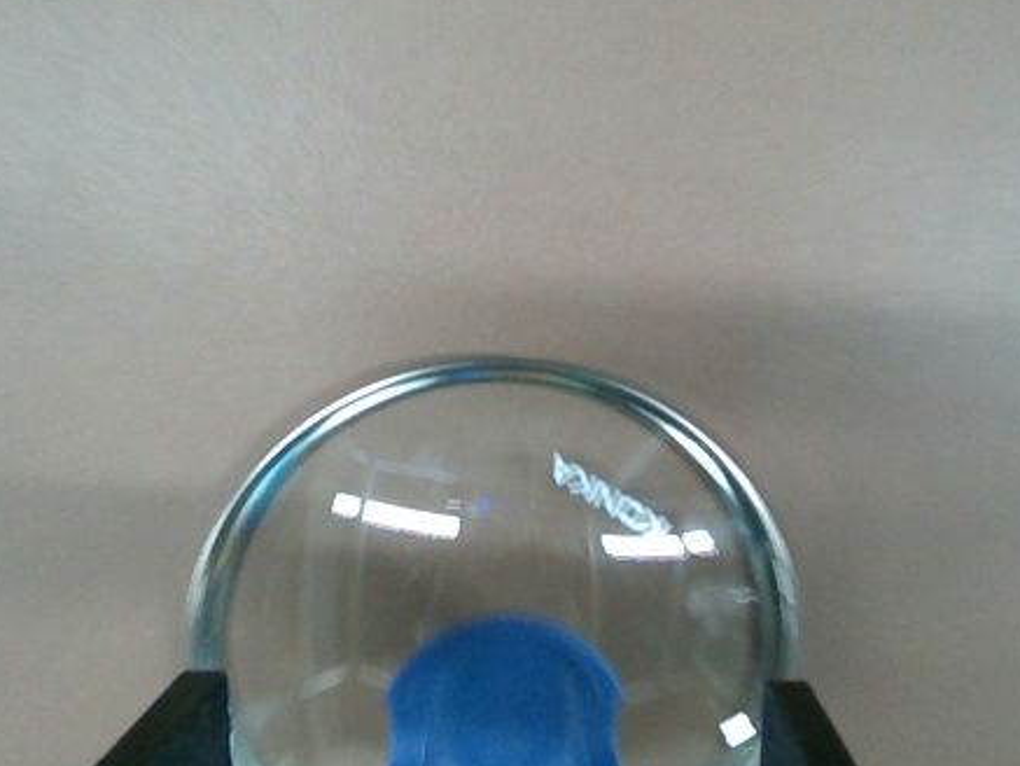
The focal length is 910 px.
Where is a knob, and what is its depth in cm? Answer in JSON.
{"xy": [502, 736], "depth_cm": 20.7}
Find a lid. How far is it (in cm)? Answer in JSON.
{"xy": [502, 496], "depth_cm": 25.8}
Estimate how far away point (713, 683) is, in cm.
27.2
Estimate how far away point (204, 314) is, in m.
0.244
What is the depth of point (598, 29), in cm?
24.2
